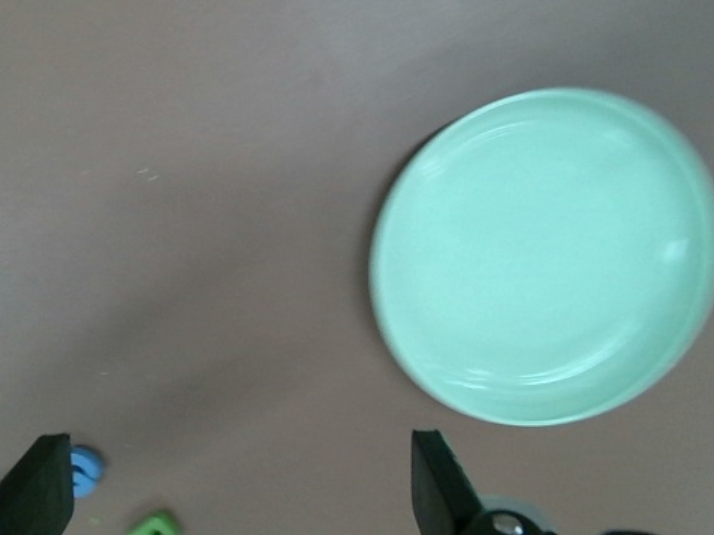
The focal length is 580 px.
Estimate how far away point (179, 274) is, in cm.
36.1
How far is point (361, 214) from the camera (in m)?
0.354
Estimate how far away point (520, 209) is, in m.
0.349
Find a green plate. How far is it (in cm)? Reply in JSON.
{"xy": [546, 259], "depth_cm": 35.4}
